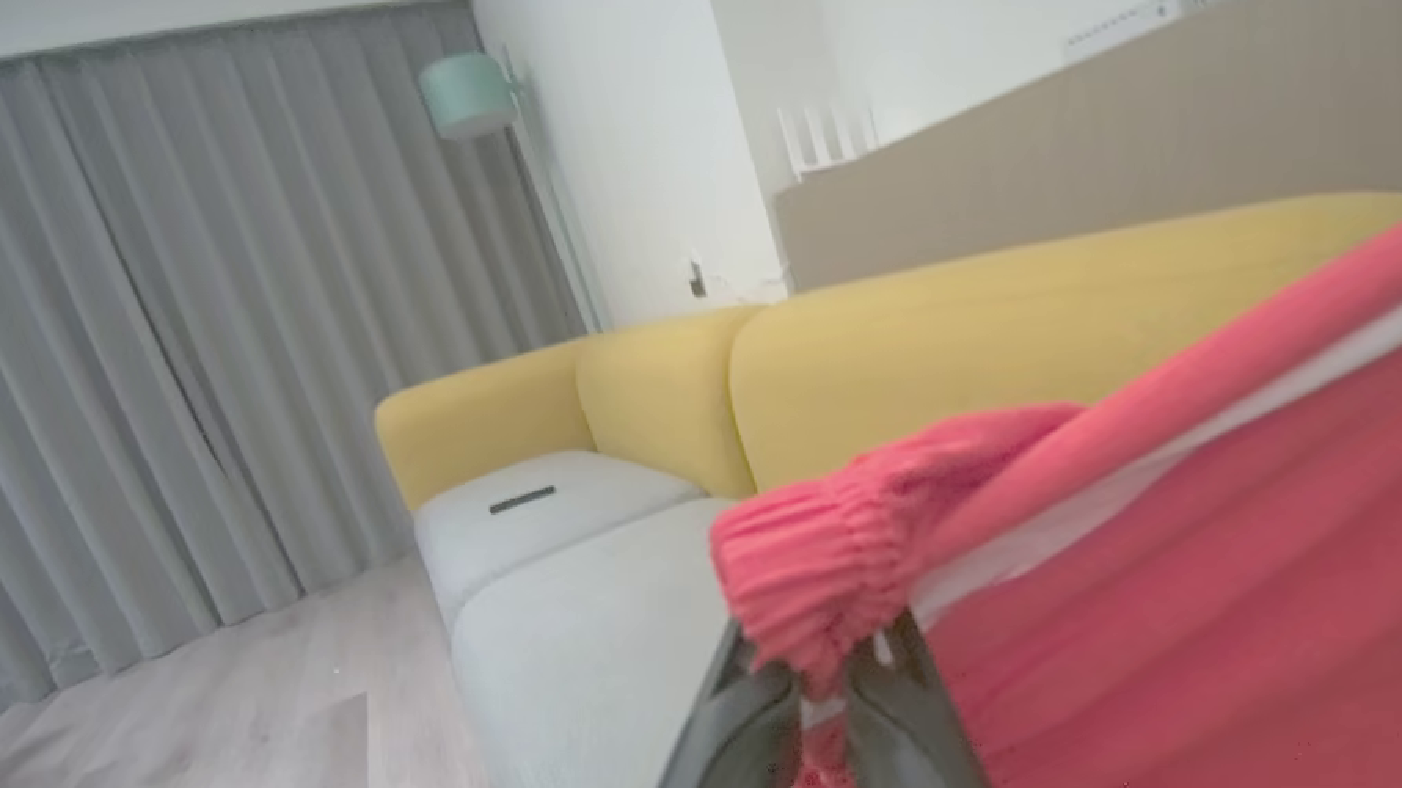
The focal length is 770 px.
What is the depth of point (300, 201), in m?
2.851
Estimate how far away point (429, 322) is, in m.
3.128
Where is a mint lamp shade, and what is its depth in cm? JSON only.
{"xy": [467, 91], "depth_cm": 257.5}
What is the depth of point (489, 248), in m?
3.208
